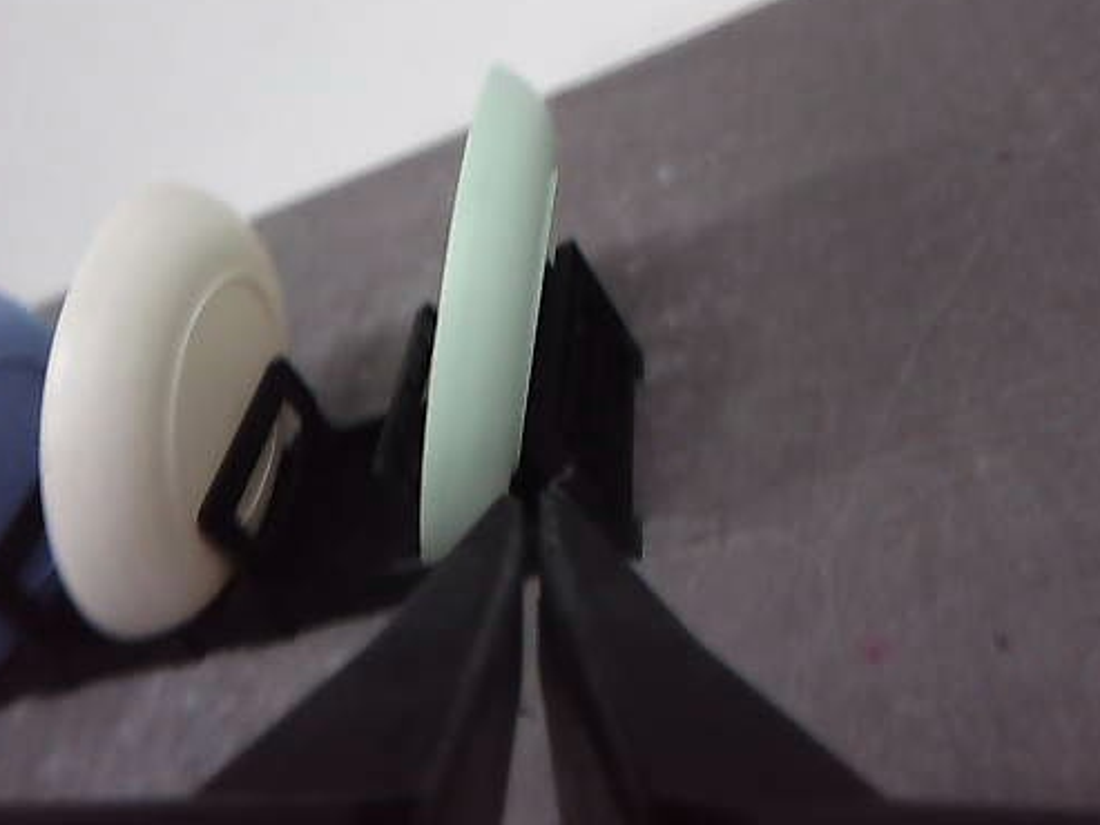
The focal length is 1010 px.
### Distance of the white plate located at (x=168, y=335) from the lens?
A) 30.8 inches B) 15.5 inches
B)

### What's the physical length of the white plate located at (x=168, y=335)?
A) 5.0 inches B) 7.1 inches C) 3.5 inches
B)

